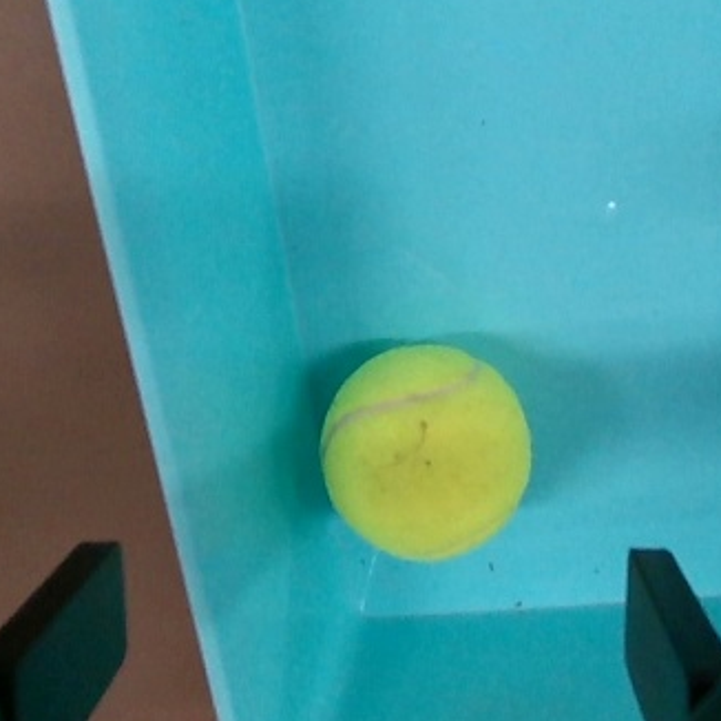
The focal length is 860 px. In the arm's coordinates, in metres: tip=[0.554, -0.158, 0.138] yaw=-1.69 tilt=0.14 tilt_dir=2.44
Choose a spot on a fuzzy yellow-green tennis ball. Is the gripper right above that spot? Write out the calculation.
Fuzzy yellow-green tennis ball: at (425, 439)
Where the gripper would land: (422, 392)
Error right in the image ≈ 0.002 m
Error up in the image ≈ -0.011 m
Image right, in the arm's axes = (cos(yaw), sin(yaw)) = (cos(-1.69), sin(-1.69)) = (-0.119, -0.993)
Image up, in the arm's axes = (-sin(yaw), cos(yaw)) = (0.993, -0.119)
Move = error right * image right + error up * image up = 0.002 * (-0.119, -0.993) + (-0.011) * (0.993, -0.119) = (-0.011, -0.001) m
Goal = tip + move = (0.554, -0.158) + (-0.011, -0.001) = (0.543, -0.159) m
Length of the move = sqrt((-0.011)^2 + (-0.001)^2) = 0.011 m
Lined up (within 0.02 m)? 0.011 < 0.02, so yes
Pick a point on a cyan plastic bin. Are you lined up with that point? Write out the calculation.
Cyan plastic bin: at (671, 65)
Where the gripper would land: (422, 392)
Error right in the image ≈ 0.075 m
Error up in the image ≈ 0.091 m
Image right, in the arm's axes = (cos(yaw), sin(yaw)) = (cos(-1.69), sin(-1.69)) = (-0.119, -0.993)
Image up, in the arm's axes = (-sin(yaw), cos(yaw)) = (0.993, -0.119)
Move = error right * image right + error up * image up = 0.075 * (-0.119, -0.993) + 0.091 * (0.993, -0.119) = (0.081, -0.085) m
Goal = tip + move = (0.554, -0.158) + (0.081, -0.085) = (0.635, -0.243) m
Length of the move = sqrt(0.081^2 + (-0.085)^2) = 0.117 m
Lined up (within 0.02 m)? 0.117 >= 0.02, so no
